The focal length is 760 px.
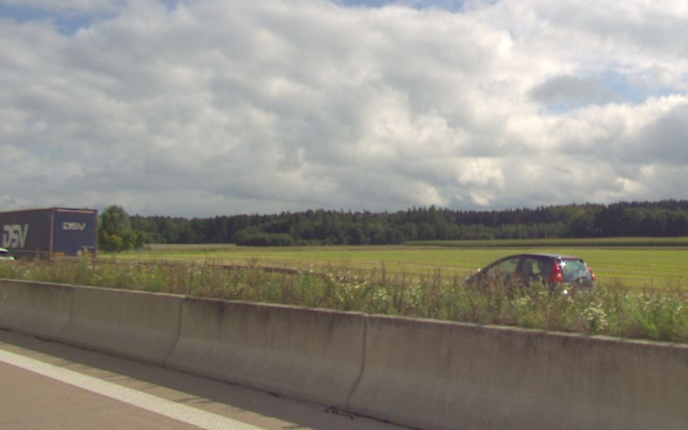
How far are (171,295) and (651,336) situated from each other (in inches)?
269

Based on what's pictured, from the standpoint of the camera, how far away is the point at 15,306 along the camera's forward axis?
46.8 feet

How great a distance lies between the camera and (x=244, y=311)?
8.35 metres

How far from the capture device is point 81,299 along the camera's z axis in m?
11.9

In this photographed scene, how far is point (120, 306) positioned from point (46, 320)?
274cm

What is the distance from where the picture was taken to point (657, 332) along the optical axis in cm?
472

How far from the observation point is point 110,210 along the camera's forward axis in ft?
160

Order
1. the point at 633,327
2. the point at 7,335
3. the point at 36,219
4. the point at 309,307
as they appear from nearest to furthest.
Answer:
the point at 633,327 < the point at 309,307 < the point at 7,335 < the point at 36,219

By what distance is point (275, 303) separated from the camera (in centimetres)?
863

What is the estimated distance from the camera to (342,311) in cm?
721

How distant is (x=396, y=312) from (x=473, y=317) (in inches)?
48.5

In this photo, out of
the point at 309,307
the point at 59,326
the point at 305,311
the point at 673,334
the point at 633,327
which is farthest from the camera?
the point at 59,326

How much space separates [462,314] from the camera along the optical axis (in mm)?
6254

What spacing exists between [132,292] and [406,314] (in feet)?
17.4

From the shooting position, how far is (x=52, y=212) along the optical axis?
160 feet

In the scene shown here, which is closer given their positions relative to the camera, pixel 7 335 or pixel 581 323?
pixel 581 323

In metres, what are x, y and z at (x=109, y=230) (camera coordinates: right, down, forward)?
(-13.50, 0.94, 48.22)

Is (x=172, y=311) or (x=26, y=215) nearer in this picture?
(x=172, y=311)

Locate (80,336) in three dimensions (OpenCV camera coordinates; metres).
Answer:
(-3.61, 1.67, 11.53)

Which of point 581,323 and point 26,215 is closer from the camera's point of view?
point 581,323

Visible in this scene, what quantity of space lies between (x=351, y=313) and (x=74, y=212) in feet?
142

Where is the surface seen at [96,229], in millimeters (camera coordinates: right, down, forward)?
(-14208, 873, 48148)

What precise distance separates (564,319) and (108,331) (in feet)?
24.4
